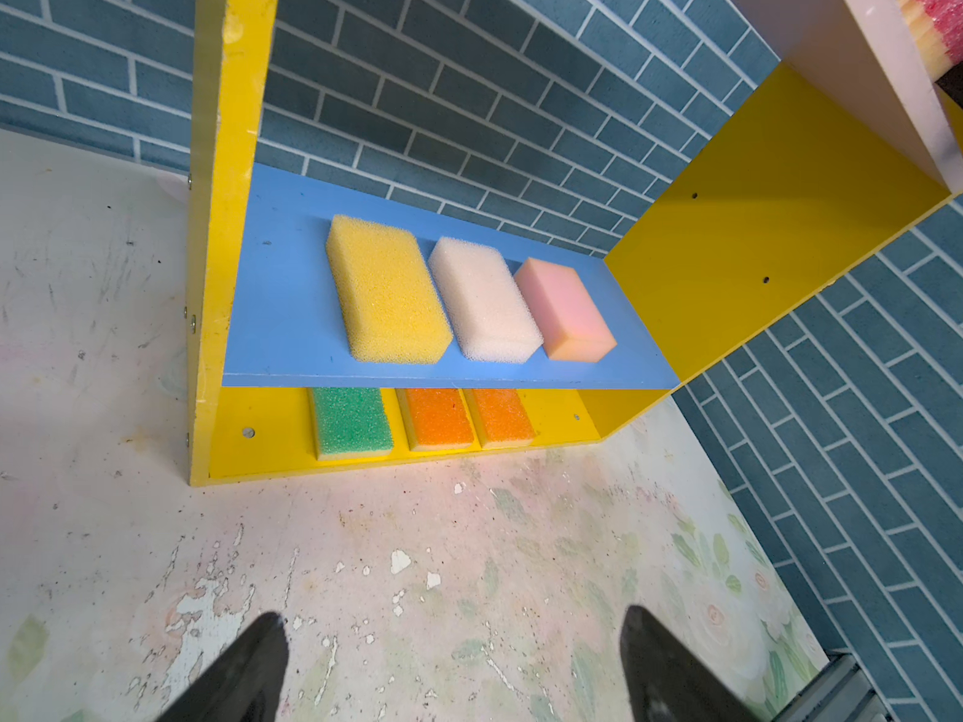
**How much do the fingers need to go left or right to get in line with the green sponge (m)? No need to be exact.**
Left by 0.09 m

**Is the pale pink block less than 0.2 m from where the fingers end? (Y/N)**
N

**How much more must the gripper move forward for its fingers to be level with the green sponge (m)? No need to be exact.**
0.26 m

